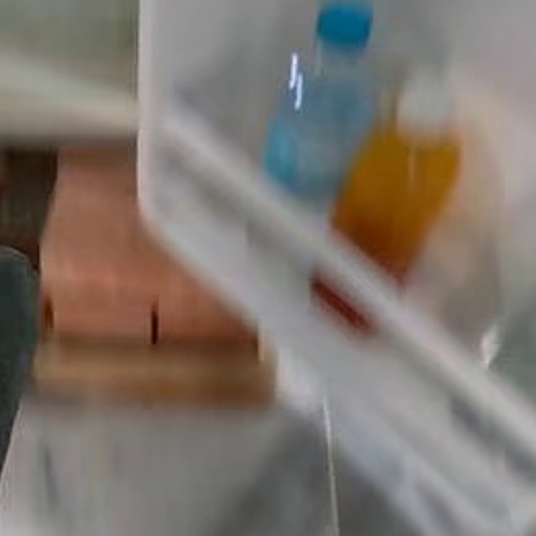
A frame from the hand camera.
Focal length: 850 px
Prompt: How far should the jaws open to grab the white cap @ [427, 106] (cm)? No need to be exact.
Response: 3 cm

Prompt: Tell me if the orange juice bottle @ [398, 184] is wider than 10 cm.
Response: No

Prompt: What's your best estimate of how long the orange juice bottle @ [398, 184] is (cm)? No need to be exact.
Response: 10 cm

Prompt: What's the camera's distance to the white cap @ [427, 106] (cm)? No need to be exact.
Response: 43 cm

